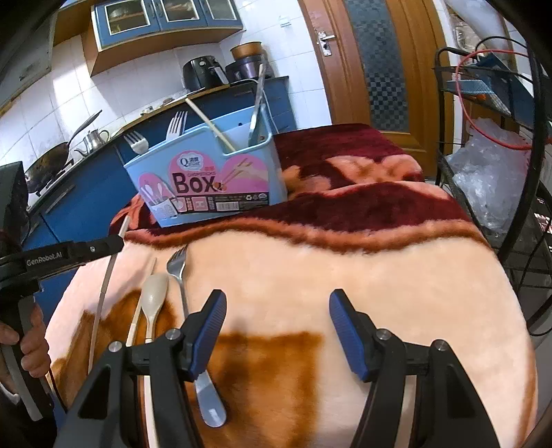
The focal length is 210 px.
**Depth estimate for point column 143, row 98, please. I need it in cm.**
Depth: 90.7 centimeters.

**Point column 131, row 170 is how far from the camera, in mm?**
Approximately 212 millimeters.

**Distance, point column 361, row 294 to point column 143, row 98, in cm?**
roughly 150.1 centimeters

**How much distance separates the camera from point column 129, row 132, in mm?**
The camera is 569 millimeters from point column 129, row 132.

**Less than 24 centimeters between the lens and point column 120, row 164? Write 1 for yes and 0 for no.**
0

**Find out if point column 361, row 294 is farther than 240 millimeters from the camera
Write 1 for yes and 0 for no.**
0

